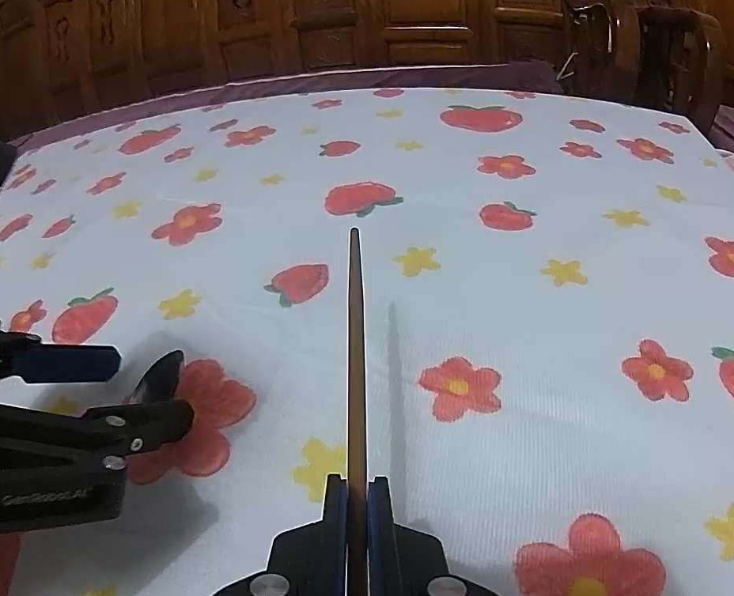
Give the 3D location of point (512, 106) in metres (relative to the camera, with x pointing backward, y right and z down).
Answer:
(-0.475, 0.152, -0.208)

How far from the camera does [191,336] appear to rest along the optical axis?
245 millimetres

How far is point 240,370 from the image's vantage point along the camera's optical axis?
0.222m

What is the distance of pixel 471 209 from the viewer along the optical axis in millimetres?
310

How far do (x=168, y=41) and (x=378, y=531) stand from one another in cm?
147.9

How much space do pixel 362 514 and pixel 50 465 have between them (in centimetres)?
9.1

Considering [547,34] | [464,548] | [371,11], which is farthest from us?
[371,11]

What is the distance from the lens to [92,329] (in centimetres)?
26.2

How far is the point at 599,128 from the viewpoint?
0.423m

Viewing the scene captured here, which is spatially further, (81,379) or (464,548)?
(81,379)

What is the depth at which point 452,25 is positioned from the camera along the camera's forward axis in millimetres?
1021

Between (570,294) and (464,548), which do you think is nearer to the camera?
(464,548)

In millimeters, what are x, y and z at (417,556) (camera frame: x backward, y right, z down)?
(-86, 10, 50)

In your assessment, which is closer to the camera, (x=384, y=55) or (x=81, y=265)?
(x=81, y=265)

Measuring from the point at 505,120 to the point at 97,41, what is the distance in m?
1.425

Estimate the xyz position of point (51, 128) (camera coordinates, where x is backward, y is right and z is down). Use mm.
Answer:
(-1351, -1065, -630)

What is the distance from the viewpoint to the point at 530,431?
17.9cm

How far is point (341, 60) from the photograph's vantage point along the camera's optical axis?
1.124 metres

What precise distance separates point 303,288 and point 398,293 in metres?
0.052

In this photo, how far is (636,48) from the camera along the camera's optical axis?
1.611 ft

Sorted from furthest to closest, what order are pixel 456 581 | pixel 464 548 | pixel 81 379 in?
pixel 81 379
pixel 464 548
pixel 456 581

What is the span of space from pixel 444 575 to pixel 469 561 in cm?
7.3

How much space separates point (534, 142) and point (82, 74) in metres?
1.527
